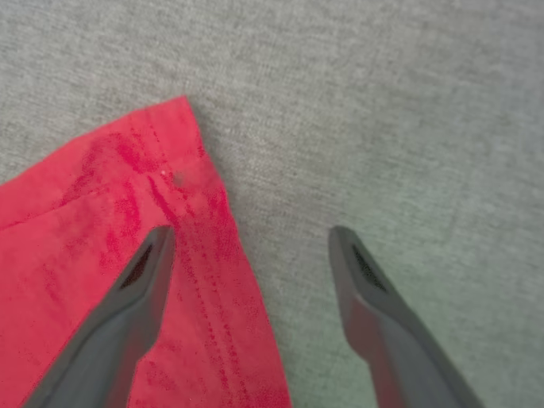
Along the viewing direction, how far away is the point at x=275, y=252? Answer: 11.9 centimeters
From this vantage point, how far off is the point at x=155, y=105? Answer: 11.2 centimeters
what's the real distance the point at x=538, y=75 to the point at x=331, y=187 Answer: 6.8 centimeters
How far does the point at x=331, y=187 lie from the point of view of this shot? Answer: 11.8 centimeters
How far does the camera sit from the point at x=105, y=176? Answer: 11.2 centimeters
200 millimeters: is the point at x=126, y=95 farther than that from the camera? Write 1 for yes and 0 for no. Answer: 0
